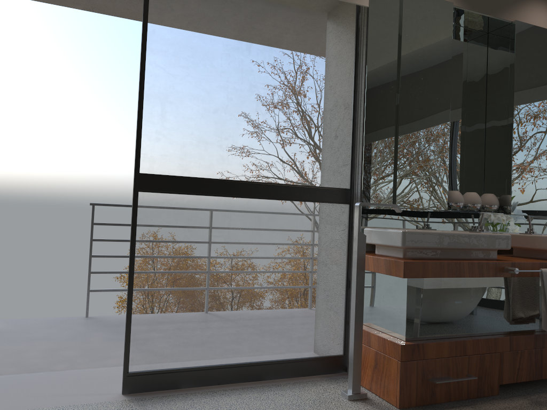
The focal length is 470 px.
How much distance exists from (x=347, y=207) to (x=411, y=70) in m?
3.91

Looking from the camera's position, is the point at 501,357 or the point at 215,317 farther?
the point at 215,317

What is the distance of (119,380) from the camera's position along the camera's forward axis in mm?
2483

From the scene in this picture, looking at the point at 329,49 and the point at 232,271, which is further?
the point at 232,271

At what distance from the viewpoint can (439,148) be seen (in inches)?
116

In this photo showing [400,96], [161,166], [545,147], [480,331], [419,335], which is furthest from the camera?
[161,166]

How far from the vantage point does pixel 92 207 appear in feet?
12.9

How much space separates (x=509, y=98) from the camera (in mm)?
3246

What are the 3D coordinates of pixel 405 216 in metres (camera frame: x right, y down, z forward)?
(0.80, 0.10, 2.87)

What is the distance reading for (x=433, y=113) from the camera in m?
2.94

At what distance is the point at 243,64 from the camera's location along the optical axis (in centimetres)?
499

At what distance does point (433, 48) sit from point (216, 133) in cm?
246

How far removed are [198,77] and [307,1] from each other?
11.5ft

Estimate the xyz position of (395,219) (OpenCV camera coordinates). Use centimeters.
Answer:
(73, 11, 284)

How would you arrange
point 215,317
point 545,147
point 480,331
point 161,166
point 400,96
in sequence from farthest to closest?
point 215,317
point 161,166
point 545,147
point 400,96
point 480,331

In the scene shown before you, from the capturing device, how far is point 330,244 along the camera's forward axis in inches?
259

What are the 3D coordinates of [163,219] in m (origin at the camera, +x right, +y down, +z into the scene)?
(-1.11, 0.19, 4.79)

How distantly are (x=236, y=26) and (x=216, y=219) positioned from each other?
14.8 ft

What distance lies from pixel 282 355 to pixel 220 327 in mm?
1299

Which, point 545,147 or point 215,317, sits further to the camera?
point 215,317

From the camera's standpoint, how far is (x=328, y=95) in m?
7.37

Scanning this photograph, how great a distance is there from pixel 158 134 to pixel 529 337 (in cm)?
368

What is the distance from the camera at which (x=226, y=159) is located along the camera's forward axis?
484 cm
